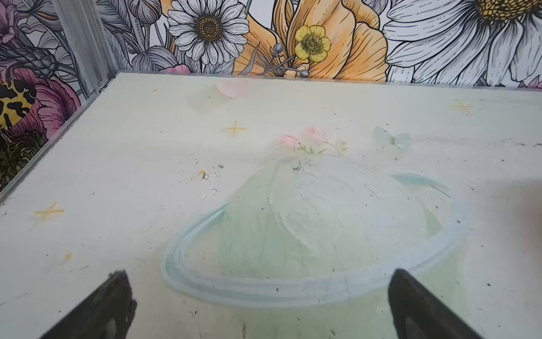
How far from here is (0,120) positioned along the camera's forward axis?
28.3cm

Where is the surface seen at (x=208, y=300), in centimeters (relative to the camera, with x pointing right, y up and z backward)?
(-4.5, -8.5, -19.6)

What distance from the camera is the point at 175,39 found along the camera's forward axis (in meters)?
0.409

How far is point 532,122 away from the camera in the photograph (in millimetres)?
362

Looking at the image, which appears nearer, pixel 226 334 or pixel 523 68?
pixel 226 334

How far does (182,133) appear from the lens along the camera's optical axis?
0.312 meters

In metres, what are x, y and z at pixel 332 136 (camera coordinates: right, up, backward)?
(0.075, 0.040, -0.323)

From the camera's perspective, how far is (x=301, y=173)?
0.280m

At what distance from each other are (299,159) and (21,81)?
1.144 feet

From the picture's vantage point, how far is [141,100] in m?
0.355

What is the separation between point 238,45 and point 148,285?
34.8cm

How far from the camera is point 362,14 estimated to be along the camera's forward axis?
1.246ft

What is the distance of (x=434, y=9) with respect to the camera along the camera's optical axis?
37.4cm

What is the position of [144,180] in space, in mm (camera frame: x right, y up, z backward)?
(-128, -9, -263)

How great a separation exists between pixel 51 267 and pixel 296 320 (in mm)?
187

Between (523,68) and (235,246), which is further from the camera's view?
(523,68)

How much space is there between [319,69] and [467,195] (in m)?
0.275

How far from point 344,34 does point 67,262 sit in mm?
428

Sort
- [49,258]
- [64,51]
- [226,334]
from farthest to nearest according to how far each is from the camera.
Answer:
1. [64,51]
2. [49,258]
3. [226,334]

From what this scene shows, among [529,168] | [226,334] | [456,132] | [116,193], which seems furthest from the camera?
[456,132]

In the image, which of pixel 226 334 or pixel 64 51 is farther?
pixel 64 51

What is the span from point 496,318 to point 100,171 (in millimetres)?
351

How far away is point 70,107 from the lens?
1.266ft
